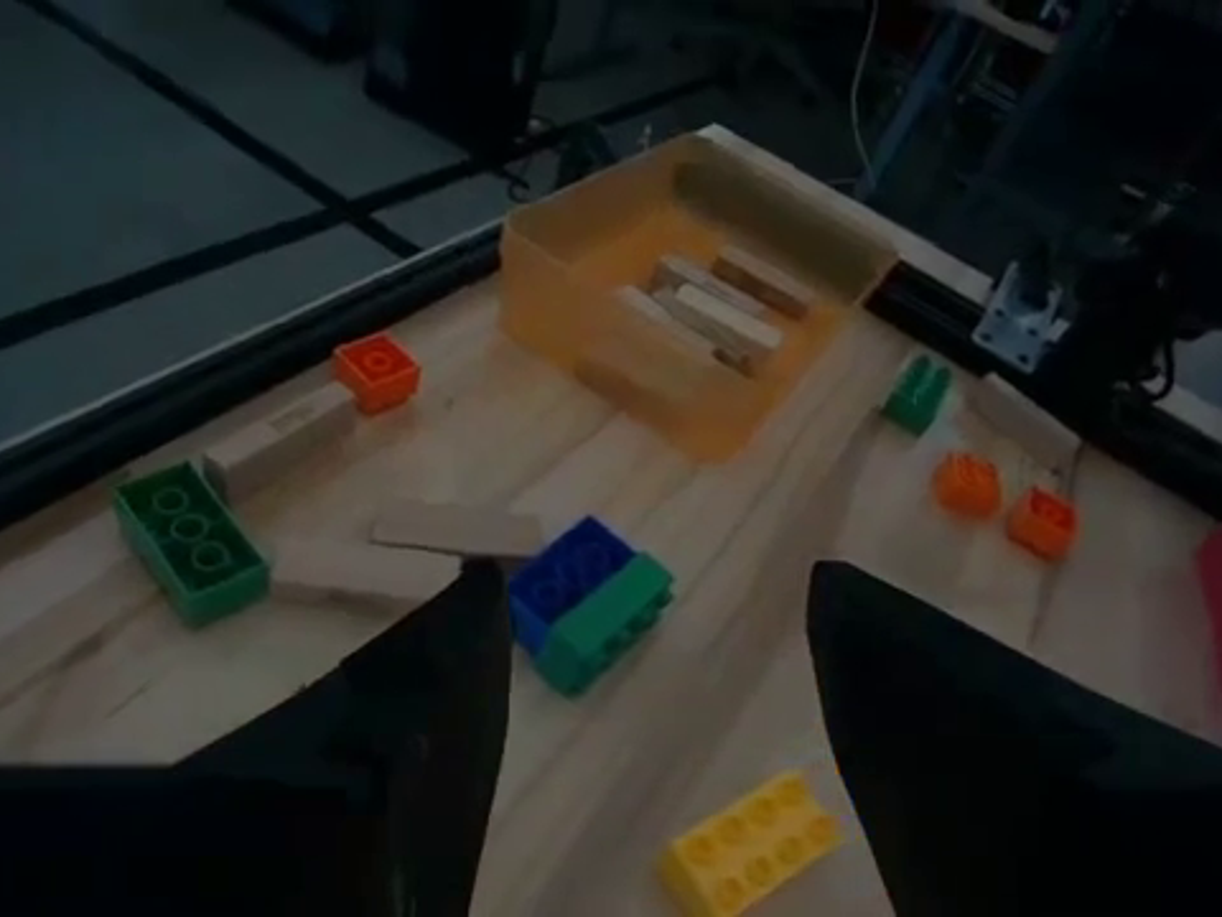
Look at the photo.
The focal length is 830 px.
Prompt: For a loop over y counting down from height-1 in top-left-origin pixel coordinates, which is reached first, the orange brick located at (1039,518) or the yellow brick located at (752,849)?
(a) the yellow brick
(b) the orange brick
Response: (a)

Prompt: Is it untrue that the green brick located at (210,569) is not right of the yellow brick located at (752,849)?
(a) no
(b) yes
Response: (a)

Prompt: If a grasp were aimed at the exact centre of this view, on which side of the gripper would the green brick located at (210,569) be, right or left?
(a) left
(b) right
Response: (a)

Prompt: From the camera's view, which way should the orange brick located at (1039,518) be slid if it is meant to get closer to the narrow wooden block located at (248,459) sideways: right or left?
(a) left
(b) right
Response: (a)

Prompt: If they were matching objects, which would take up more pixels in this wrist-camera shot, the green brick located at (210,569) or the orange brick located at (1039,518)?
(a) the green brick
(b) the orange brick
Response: (a)

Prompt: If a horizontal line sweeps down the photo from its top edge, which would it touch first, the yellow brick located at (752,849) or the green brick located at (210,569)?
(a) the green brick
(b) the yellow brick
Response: (a)

